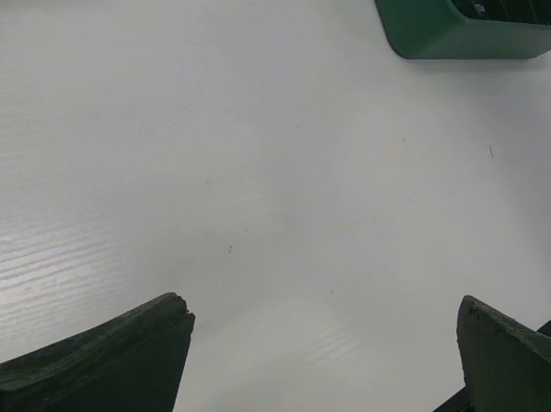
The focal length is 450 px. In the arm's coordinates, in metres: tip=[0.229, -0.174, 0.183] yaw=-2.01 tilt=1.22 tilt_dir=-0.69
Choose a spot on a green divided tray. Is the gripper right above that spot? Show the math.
Green divided tray: pixel (438, 28)
Going straight down, the gripper lands at: (178, 332)
Error right in the picture: about 0.196 m
Error up in the picture: about 0.289 m
Picture right, in the arm's axes = (cos(yaw), sin(yaw)) = (cos(-2.01), sin(-2.01)) = (-0.425, -0.905)
Picture up, in the arm's axes = (-sin(yaw), cos(yaw)) = (0.905, -0.425)
Move = error right * picture right + error up * picture up = 0.196 * (-0.425, -0.905) + 0.289 * (0.905, -0.425) = (0.178, -0.300) m
New position = tip + move = (0.229, -0.174) + (0.178, -0.300) = (0.407, -0.474) m
Length of the move = sqrt(0.178^2 + (-0.300)^2) = 0.349 m
Lined up (within 0.02 m)? 0.349 >= 0.02, so no
